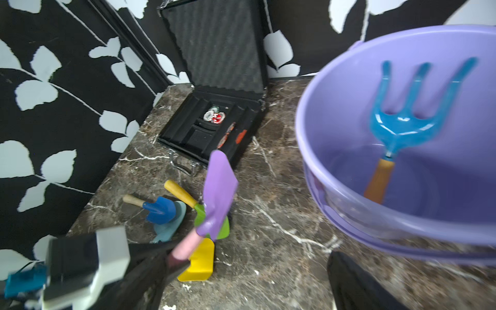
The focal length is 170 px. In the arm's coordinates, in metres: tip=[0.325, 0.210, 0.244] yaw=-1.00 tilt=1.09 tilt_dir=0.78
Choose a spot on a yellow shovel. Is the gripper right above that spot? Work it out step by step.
Yellow shovel: pixel (200, 261)
Going straight down, the gripper lands at: (301, 276)
Error right in the picture ≈ -0.183 m
Error up in the picture ≈ 0.022 m
Picture right, in the arm's axes = (cos(yaw), sin(yaw)) = (cos(-1.00), sin(-1.00)) = (0.540, -0.841)
Picture up, in the arm's axes = (-sin(yaw), cos(yaw)) = (0.841, 0.540)
Move = error right × picture right + error up × picture up = -0.183 × (0.540, -0.841) + 0.022 × (0.841, 0.540) = (-0.080, 0.166) m
Target = tip + move = (0.325, 0.210) + (-0.080, 0.166) = (0.245, 0.376) m
Distance to move = √((-0.080)² + 0.166²) = 0.184 m
Lined up (within 0.02 m)? 0.184 ≥ 0.02, so no
